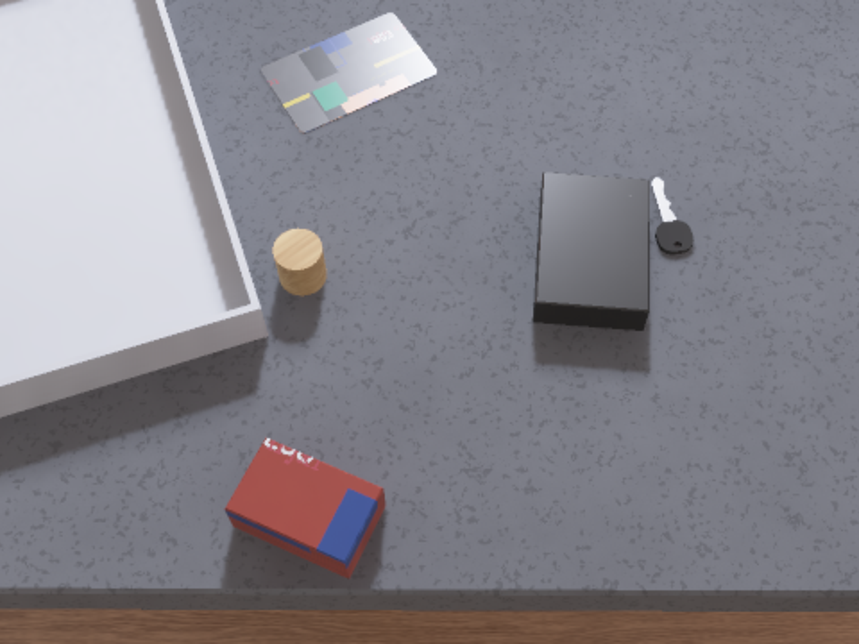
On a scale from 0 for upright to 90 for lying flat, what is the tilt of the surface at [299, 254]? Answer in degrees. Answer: 90
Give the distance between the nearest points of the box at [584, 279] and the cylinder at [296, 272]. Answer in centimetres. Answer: 10.5
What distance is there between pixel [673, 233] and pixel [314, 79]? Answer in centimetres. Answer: 21.8
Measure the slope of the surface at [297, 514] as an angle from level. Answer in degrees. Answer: 0
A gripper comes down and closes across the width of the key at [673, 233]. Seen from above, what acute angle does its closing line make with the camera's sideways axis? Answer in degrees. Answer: 8
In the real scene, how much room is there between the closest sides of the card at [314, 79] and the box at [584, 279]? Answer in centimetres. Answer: 9.9
